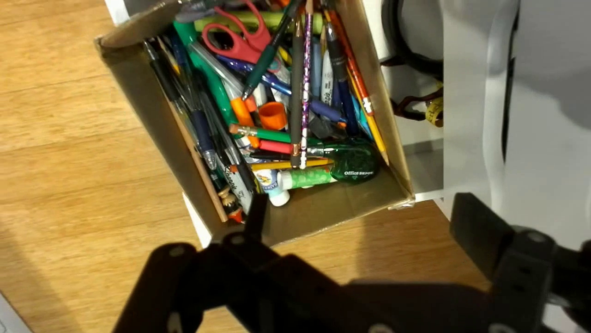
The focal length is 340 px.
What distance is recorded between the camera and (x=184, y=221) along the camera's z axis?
956 millimetres

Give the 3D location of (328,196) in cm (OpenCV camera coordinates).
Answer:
(3.3, 2.9, 36.6)

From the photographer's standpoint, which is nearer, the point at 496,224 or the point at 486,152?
the point at 496,224

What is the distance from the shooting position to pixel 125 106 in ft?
2.680

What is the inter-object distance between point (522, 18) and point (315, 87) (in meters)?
0.171

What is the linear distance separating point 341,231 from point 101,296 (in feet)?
2.555

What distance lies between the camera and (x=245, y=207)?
1.181 feet

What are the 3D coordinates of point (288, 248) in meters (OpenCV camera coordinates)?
(-0.028, 0.236, 1.014)

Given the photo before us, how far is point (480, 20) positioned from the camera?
0.807 feet

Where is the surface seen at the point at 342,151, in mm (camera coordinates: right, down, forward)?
(45, -18, 346)

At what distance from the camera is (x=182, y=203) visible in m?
0.931

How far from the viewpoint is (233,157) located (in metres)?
0.321

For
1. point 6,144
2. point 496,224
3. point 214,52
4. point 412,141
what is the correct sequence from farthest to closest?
point 6,144, point 412,141, point 214,52, point 496,224

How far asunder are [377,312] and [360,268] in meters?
1.044

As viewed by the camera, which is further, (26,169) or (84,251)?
(84,251)

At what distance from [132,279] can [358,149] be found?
3.175 feet

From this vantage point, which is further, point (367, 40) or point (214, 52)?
point (214, 52)

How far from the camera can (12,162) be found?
87.6 centimetres

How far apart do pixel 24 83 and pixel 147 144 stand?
0.301 m

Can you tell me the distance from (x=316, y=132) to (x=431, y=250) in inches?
33.98

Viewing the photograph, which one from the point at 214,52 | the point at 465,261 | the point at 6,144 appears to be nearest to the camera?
the point at 214,52

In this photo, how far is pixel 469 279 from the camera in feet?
3.713

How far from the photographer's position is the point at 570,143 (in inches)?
7.31
